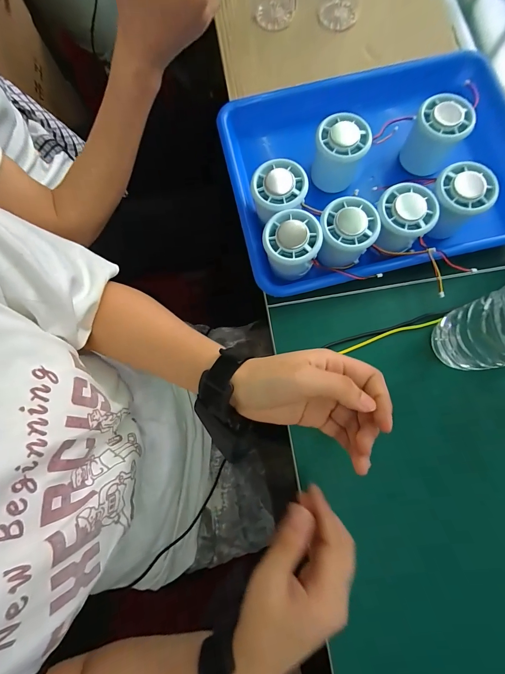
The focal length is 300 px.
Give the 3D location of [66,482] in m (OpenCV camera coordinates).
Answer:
(-0.149, 0.116, 0.239)

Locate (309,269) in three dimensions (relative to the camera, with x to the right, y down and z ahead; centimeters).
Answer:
(6.2, -7.3, 32.7)

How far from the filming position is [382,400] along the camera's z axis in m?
0.22

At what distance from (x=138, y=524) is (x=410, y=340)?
37.3cm

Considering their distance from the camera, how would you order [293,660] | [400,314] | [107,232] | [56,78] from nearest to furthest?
[293,660] → [400,314] → [107,232] → [56,78]

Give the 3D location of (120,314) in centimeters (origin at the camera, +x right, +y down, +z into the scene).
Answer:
(-13.5, -2.3, 30.7)

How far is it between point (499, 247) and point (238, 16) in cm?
46.2

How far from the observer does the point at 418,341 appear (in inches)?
12.88

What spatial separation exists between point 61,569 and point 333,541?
196mm

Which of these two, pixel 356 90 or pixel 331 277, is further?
pixel 356 90

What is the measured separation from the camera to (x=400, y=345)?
324mm

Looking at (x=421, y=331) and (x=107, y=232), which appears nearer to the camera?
(x=421, y=331)

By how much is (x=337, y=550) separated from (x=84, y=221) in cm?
40.6

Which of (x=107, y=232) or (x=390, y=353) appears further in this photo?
(x=107, y=232)

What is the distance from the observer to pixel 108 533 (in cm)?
26.1

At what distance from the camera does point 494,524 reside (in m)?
0.30

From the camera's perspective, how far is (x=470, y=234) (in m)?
0.33

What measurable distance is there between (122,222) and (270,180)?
1.372ft

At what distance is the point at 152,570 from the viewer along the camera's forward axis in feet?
1.27

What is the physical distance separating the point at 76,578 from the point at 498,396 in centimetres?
41.7

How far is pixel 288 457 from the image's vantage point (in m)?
0.51

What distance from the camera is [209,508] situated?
449 millimetres

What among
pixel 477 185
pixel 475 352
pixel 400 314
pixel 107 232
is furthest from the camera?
pixel 107 232
